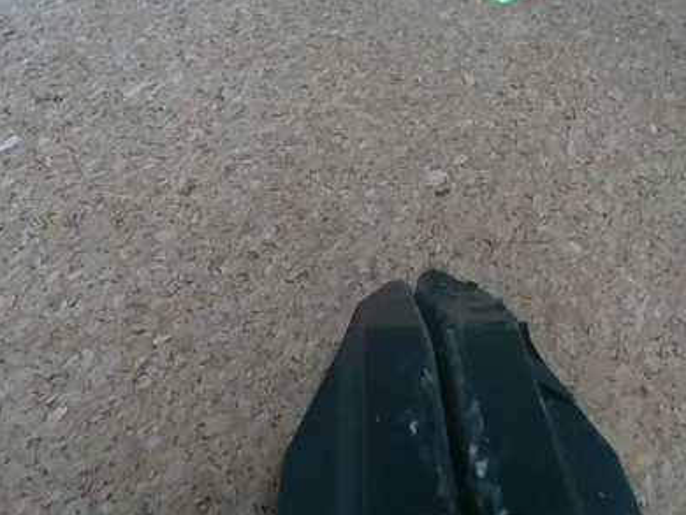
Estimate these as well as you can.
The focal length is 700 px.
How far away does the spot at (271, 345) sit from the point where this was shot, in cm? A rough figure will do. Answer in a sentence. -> The distance between the lens and the spot at (271, 345) is 10 centimeters.
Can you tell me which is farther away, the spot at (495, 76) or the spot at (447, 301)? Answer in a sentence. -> Of the two, the spot at (495, 76) and the spot at (447, 301), the farther is the spot at (495, 76).
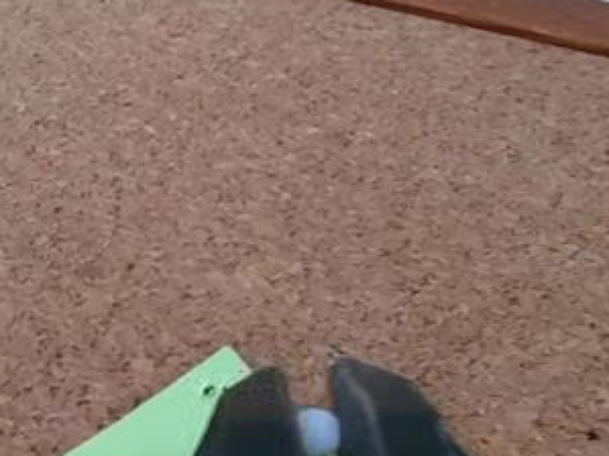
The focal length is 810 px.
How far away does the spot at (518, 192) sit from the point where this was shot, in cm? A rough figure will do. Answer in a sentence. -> The distance between the lens and the spot at (518, 192) is 14 centimeters.
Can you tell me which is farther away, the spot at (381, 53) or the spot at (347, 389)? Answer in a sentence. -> Of the two, the spot at (381, 53) and the spot at (347, 389), the farther is the spot at (381, 53).
